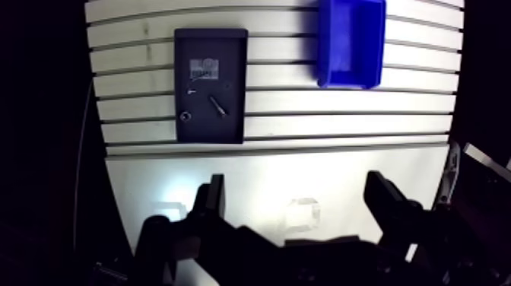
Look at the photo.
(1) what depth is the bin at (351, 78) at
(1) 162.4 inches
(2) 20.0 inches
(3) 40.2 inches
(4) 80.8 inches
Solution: (2)
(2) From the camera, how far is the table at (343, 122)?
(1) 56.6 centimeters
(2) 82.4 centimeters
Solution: (1)
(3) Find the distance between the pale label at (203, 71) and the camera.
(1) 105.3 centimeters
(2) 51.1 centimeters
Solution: (2)
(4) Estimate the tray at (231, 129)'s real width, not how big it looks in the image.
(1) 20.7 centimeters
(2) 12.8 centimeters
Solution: (2)
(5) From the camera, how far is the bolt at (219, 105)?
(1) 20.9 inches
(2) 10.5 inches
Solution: (1)
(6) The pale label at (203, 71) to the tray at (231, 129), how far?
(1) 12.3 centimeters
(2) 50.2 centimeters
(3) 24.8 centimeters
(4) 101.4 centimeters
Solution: (1)
